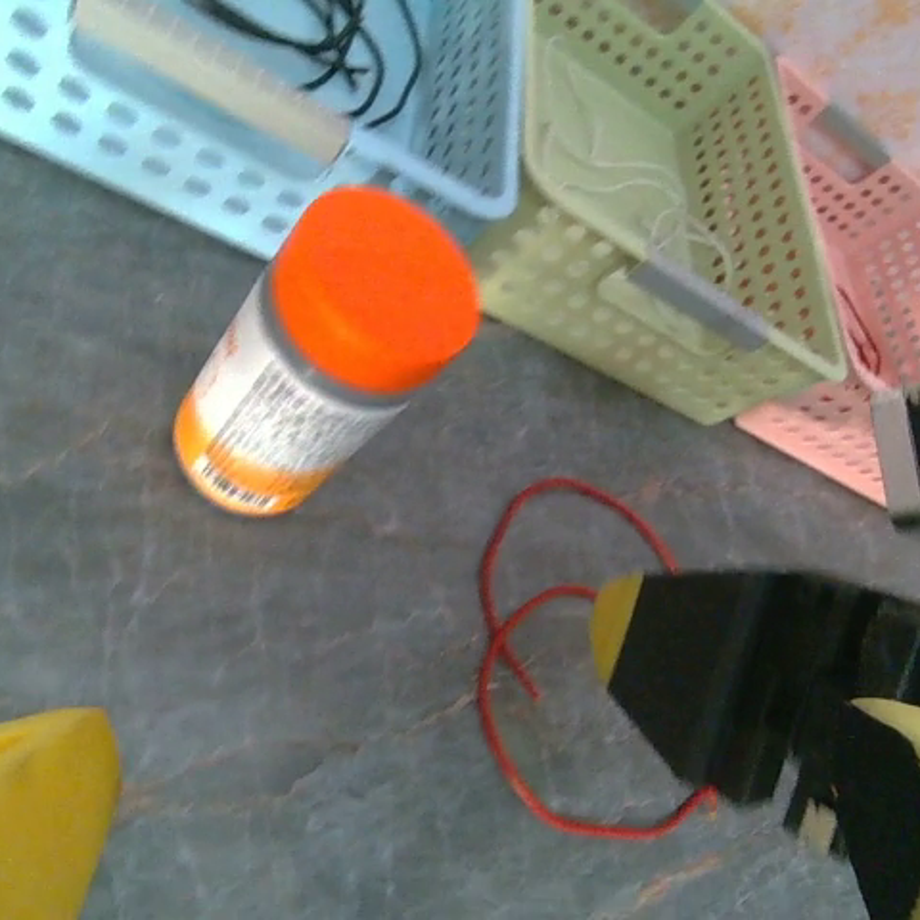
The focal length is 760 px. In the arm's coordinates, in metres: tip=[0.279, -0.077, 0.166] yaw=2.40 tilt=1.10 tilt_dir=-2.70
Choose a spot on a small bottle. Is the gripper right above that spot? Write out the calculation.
Small bottle: at (363, 307)
Where the gripper would land: (141, 820)
Error right in the image ≈ 0.001 m
Error up in the image ≈ 0.103 m
Image right, in the arm's axes = (cos(yaw), sin(yaw)) = (cos(2.40), sin(2.40)) = (-0.737, 0.675)
Image up, in the arm's axes = (-sin(yaw), cos(yaw)) = (-0.675, -0.737)
Move = error right · image right + error up · image up = 0.001 · (-0.737, 0.675) + 0.103 · (-0.675, -0.737) = (-0.070, -0.075) m
New position = tip + move = (0.279, -0.077) + (-0.070, -0.075) = (0.209, -0.152) m
Length of the move = √((-0.070)² + (-0.075)²) = 0.103 m
Lined up (within 0.02 m)? 0.103 ≥ 0.02, so no
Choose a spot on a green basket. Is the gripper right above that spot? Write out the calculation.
Green basket: at (656, 253)
Where the gripper would land: (141, 820)
Error right in the image ≈ 0.140 m
Error up in the image ≈ 0.215 m
Image right, in the arm's axes = (cos(yaw), sin(yaw)) = (cos(2.40), sin(2.40)) = (-0.737, 0.675)
Image up, in the arm's axes = (-sin(yaw), cos(yaw)) = (-0.675, -0.737)
Move = error right · image right + error up · image up = 0.140 · (-0.737, 0.675) + 0.215 · (-0.675, -0.737) = (-0.248, -0.064) m
New position = tip + move = (0.279, -0.077) + (-0.248, -0.064) = (0.031, -0.141) m
Length of the move = √((-0.248)² + (-0.064)²) = 0.256 m
Lined up (within 0.02 m)? 0.256 ≥ 0.02, so no
